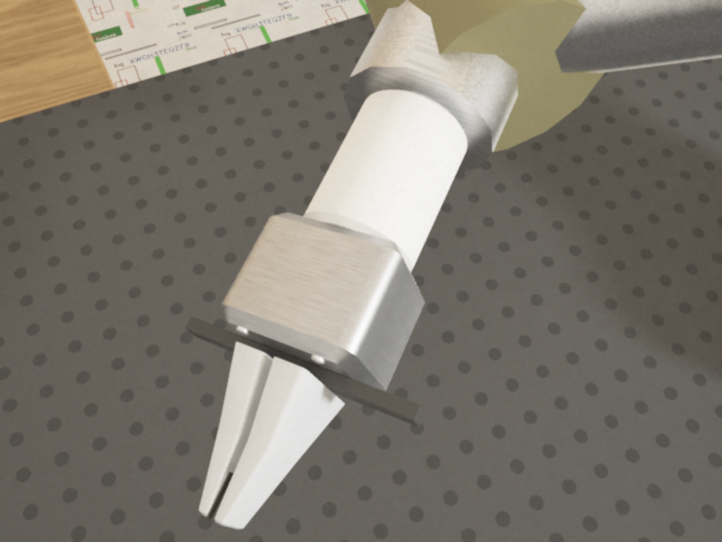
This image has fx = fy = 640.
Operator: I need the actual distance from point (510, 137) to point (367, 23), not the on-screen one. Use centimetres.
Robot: 25.1
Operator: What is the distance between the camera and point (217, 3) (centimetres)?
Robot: 152.9
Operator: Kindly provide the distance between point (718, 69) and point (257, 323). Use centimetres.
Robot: 45.6
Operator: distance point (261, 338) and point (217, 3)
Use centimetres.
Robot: 148.1
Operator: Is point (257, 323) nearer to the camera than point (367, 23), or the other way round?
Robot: point (257, 323)
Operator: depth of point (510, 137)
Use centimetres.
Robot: 32.1
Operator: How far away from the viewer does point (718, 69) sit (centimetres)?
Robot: 50.5
